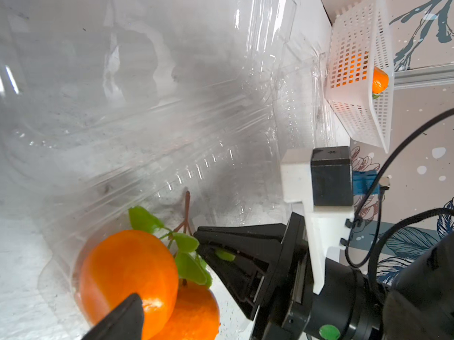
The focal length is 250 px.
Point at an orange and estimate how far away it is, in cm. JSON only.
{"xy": [128, 265], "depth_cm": 13.7}
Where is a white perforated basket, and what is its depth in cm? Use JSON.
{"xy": [362, 50], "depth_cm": 49.3}
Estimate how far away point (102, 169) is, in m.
0.173
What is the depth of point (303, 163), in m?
0.152
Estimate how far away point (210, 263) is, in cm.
21.2
